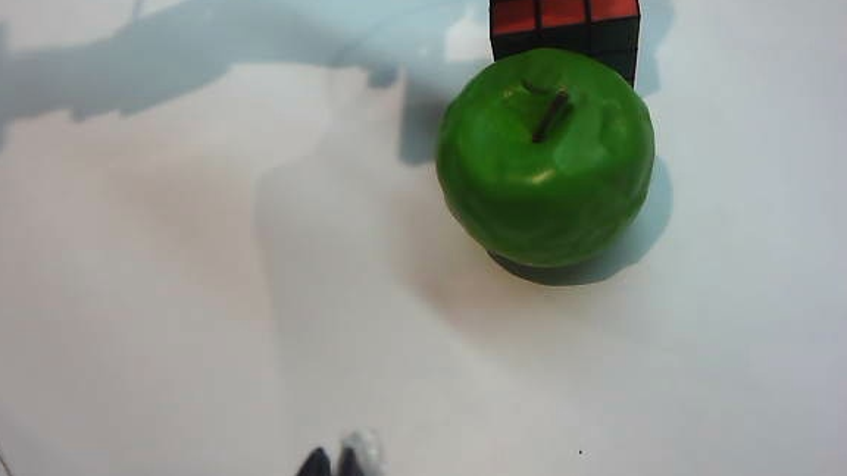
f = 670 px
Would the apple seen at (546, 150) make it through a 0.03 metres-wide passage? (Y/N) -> N
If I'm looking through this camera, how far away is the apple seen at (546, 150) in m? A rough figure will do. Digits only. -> 0.22
